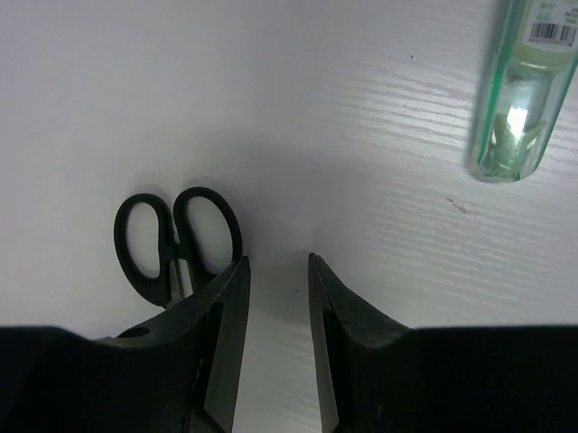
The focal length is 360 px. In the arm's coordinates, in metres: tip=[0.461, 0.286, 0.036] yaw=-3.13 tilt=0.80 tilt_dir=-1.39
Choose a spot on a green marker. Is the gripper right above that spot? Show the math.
Green marker: at (516, 86)
Where the gripper would land: (279, 264)
Offset right in the image ≈ 0.087 m
Offset up in the image ≈ 0.065 m
Image right, in the arm's axes = (cos(yaw), sin(yaw)) = (cos(-3.13), sin(-3.13)) = (-1.000, -0.012)
Image up, in the arm's axes = (-sin(yaw), cos(yaw)) = (0.012, -1.000)
Move = offset right × image right + offset up × image up = 0.087 × (-1.000, -0.012) + 0.065 × (0.012, -1.000) = (-0.086, -0.066) m
Target = tip + move = (0.461, 0.286) + (-0.086, -0.066) = (0.375, 0.220) m
Distance to move = √((-0.086)² + (-0.066)²) = 0.108 m
Lined up (within 0.02 m)? 0.108 ≥ 0.02, so no
